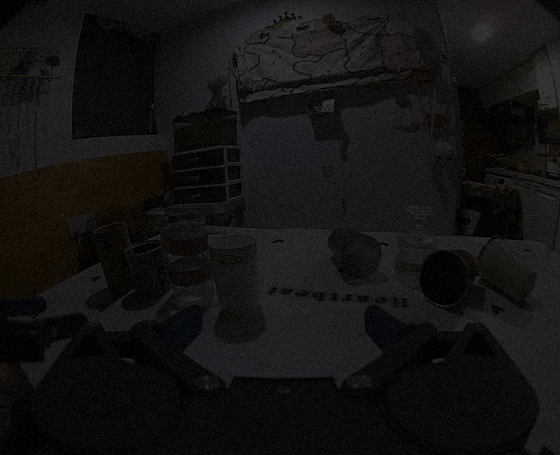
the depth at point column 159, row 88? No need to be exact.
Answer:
132 centimetres
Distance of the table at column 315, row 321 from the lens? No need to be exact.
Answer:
32 centimetres
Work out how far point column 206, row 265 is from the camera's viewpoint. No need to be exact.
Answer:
38 centimetres
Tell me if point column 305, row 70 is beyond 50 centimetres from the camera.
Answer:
Yes
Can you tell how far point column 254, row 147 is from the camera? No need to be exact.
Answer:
128 centimetres
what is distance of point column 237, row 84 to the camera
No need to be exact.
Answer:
117 centimetres
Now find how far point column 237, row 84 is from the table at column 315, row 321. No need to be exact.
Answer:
129 centimetres
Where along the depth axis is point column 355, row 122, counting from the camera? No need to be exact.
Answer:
109 centimetres
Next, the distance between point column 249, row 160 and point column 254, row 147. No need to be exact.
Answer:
8 centimetres
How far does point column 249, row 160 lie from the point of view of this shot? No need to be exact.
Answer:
131 centimetres
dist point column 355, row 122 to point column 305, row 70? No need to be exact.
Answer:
35 centimetres
